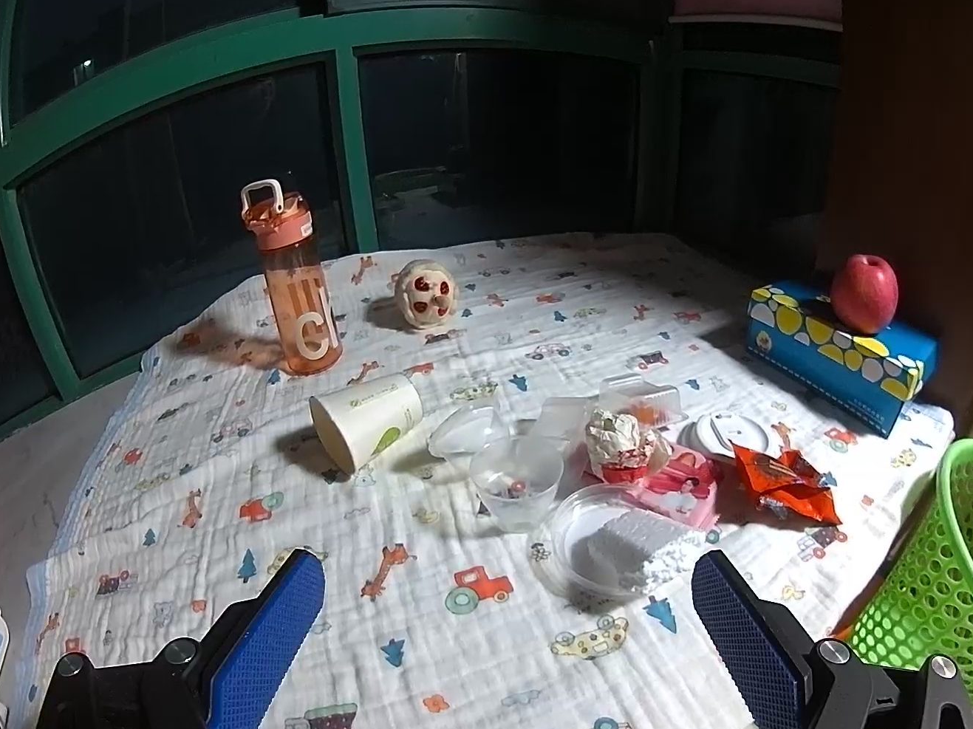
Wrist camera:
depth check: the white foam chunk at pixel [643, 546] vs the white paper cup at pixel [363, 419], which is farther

the white paper cup

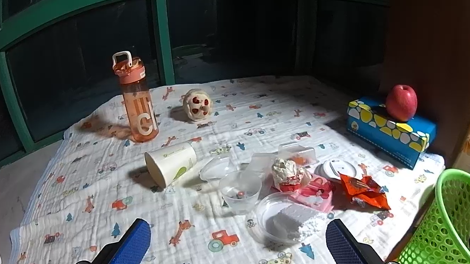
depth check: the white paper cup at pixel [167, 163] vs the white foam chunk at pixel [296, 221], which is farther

the white paper cup

